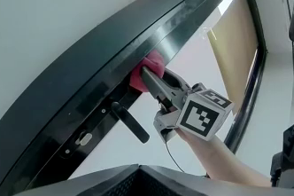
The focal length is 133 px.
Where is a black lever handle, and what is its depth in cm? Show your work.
Location: (127, 121)
Edge pixels: (111, 104), (149, 139)
Span in the image = sqrt((149 - 111)^2 + (139 - 104)^2) = 52 px
Physical span ≈ 11.5 cm
Depth = focal length * physical span / span in the image = 133 * 11.5 / 52 = 29.4 cm
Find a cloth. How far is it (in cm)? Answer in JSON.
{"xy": [156, 59], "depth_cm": 30.7}
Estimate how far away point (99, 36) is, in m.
0.246
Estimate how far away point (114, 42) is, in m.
0.256
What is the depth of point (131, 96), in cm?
33.2
